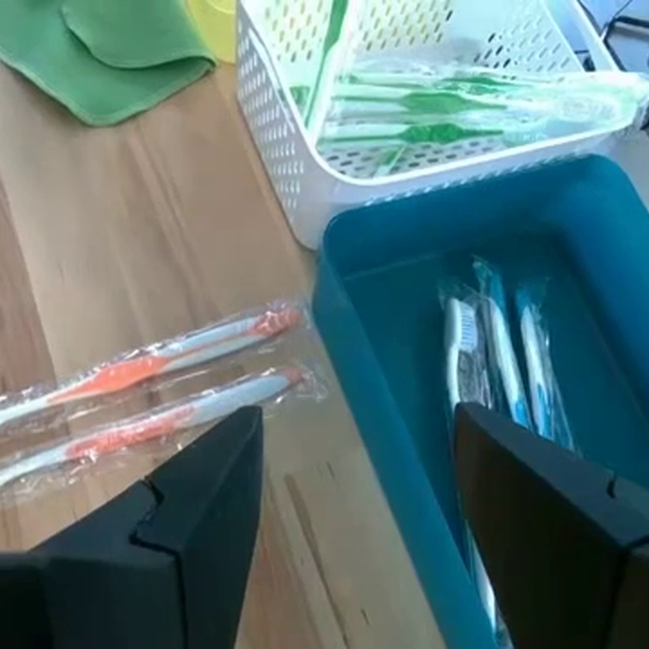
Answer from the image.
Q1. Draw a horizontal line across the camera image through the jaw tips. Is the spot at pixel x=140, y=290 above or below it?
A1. Above

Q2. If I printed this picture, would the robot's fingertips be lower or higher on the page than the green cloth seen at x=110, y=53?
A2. Lower

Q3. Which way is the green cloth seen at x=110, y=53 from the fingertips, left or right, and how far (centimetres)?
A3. 13.2 centimetres to the left

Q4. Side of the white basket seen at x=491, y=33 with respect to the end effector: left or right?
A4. Right

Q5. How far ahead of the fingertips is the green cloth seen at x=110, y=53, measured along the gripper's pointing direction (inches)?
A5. Approx. 11.2 inches

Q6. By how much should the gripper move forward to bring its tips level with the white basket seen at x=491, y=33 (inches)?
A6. Approx. 13.0 inches

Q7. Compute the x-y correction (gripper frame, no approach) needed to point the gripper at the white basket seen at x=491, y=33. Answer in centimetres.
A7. 10.6 centimetres to the right, 10.0 centimetres up

